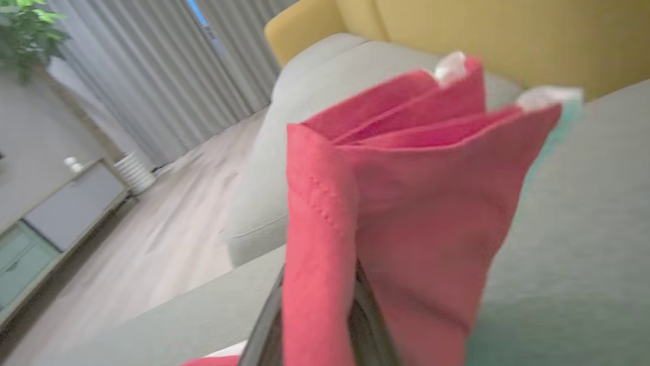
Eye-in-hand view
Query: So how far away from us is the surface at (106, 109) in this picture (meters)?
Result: 3.417 meters or so.
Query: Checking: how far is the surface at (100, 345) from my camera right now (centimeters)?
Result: The surface at (100, 345) sits about 36.0 centimeters away.
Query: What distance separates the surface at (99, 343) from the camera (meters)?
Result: Around 0.364 meters.
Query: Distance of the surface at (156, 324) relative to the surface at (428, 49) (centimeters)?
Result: 90.7 centimeters
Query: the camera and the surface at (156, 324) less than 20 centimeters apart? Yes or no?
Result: no
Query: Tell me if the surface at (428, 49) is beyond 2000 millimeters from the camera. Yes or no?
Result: no
